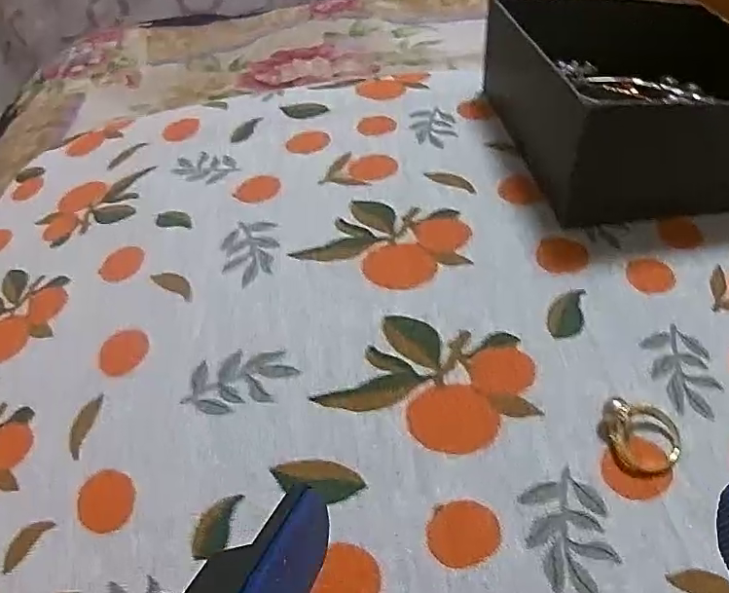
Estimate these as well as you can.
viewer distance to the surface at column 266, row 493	16 centimeters.
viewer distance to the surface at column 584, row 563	13 centimeters.
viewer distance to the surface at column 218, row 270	23 centimeters.
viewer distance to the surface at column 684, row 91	28 centimeters.
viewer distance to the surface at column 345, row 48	112 centimeters.
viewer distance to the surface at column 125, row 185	28 centimeters.
